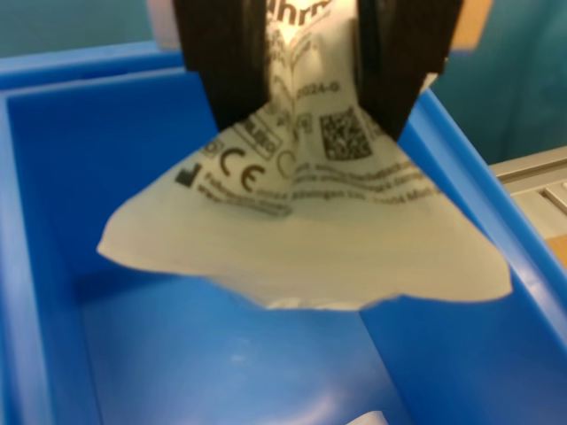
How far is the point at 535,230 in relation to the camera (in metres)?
0.163

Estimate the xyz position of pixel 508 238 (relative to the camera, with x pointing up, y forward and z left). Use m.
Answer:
(-0.008, 0.165, -0.067)

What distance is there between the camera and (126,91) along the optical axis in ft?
0.628

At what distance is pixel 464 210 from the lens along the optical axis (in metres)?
0.174

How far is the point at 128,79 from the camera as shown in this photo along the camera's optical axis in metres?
0.188

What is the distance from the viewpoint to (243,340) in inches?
10.29

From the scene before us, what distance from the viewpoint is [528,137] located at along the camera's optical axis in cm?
56.6

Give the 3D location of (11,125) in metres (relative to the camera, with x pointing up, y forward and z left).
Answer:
(0.028, 0.177, 0.088)

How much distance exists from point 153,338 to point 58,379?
11.8 centimetres

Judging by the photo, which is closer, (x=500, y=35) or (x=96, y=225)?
(x=96, y=225)

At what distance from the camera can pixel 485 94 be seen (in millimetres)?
487

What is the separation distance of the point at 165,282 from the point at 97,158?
88mm

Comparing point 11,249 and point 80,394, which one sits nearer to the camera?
point 11,249

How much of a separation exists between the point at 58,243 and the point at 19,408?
12.3 centimetres

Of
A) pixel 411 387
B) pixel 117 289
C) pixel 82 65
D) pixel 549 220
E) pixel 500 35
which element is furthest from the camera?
pixel 500 35

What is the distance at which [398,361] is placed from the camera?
0.801 feet

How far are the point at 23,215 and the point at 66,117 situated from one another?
0.161ft

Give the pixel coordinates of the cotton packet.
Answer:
(306, 229)
